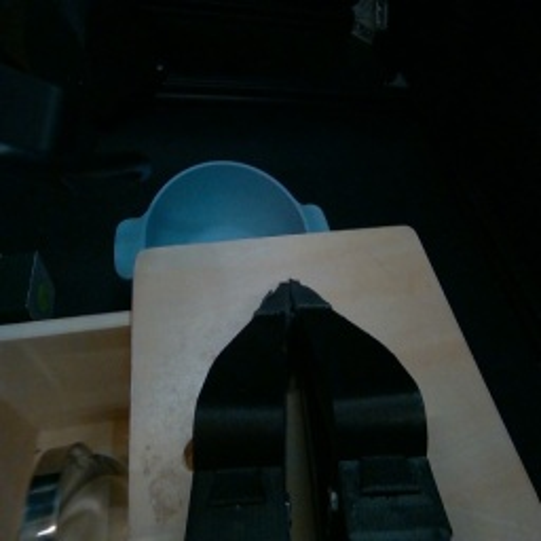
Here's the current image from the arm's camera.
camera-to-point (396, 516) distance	0.06 m.
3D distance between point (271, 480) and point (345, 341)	0.04 m.
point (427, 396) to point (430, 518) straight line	0.07 m.
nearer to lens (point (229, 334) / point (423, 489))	Point (423, 489).
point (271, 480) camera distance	0.07 m.
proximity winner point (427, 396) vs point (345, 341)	Point (345, 341).
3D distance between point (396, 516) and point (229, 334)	0.08 m.
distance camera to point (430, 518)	0.06 m.
